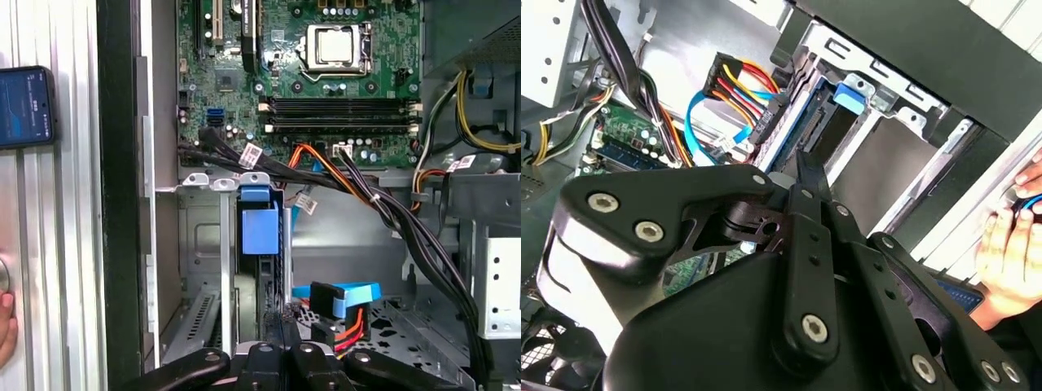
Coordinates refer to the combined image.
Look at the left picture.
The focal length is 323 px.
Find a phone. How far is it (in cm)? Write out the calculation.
Pixel: (24, 105)
Opposite edges: (27, 66), (27, 145)
Apparent size = 145 − 66 = 79 px
Real size ≈ 8.0 cm
Distance from the camera = focal length × real size / apparent size = 323 × 8.0 / 79 = 32.7 cm
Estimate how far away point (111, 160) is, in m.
0.169
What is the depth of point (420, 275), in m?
0.292
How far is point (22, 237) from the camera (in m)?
0.346
